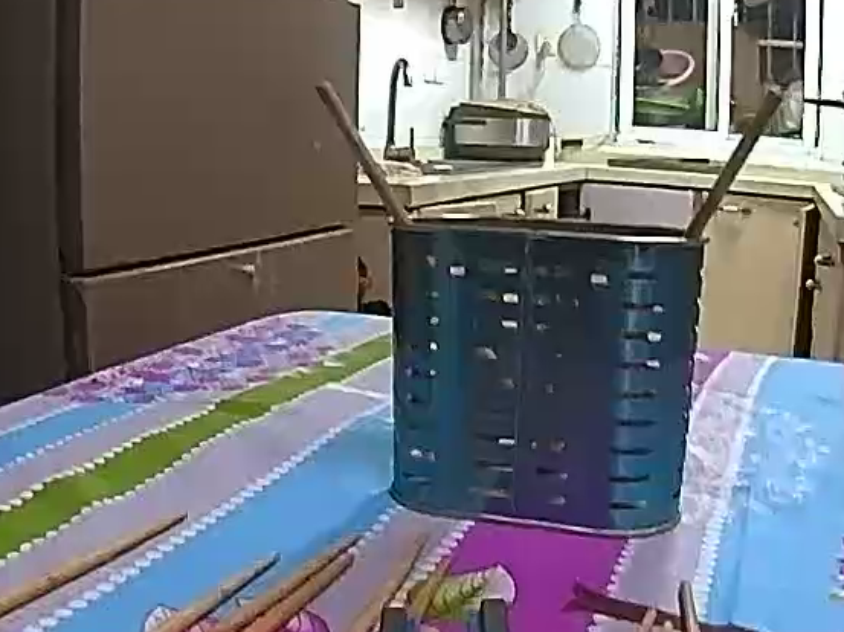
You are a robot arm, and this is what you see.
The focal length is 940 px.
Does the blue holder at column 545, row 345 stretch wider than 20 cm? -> no
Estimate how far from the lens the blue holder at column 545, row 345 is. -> 0.431 m
